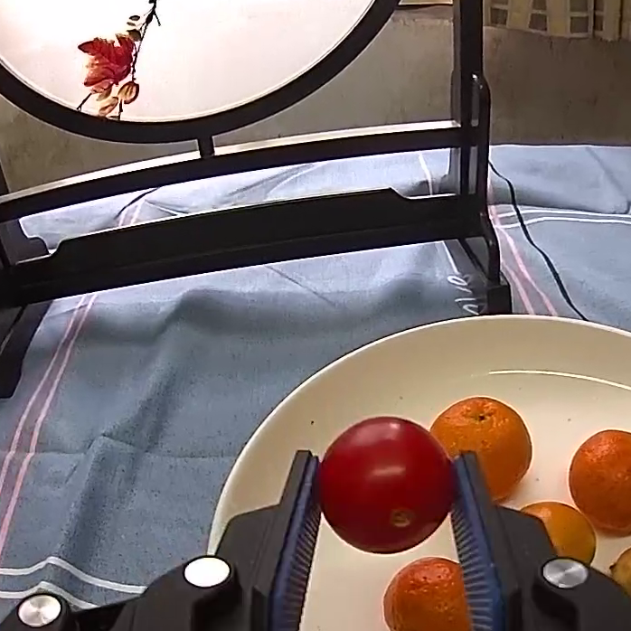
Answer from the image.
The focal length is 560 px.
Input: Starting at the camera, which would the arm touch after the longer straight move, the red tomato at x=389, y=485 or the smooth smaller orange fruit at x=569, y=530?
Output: the smooth smaller orange fruit
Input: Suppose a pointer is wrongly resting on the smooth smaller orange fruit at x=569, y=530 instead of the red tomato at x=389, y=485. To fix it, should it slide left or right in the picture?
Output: left
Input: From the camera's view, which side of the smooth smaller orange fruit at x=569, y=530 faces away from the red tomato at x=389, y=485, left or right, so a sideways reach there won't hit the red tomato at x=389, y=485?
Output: right
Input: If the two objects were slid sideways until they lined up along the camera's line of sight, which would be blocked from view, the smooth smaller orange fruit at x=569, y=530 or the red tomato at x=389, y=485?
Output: the smooth smaller orange fruit
